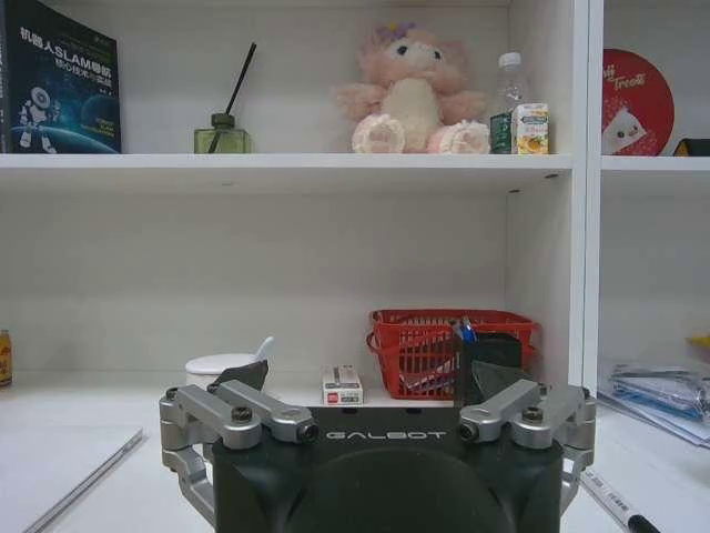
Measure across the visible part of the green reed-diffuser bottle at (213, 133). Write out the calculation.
True size: about 8.9 cm
Opposite edges: (194, 134), (246, 132)
Apparent size = sqrt((246 - 194)^2 + (134 - 132)^2) = 52 px
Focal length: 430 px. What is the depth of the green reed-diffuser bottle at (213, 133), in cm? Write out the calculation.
Distance = focal length * true size / apparent size = 430 * 8.9 / 52 = 73.6 cm
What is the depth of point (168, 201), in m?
0.776
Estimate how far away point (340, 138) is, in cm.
77.3
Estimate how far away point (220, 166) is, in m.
0.544
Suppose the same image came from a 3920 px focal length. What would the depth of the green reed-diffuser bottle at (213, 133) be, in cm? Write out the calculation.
Distance = focal length * true size / apparent size = 3920 * 8.9 / 52 = 670.9 cm
